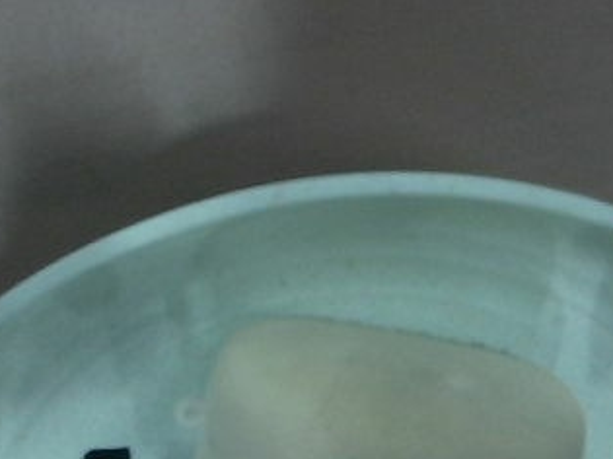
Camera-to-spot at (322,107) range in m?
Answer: 0.152 m
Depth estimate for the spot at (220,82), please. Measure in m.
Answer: 0.149 m
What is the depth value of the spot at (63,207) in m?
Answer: 0.156 m
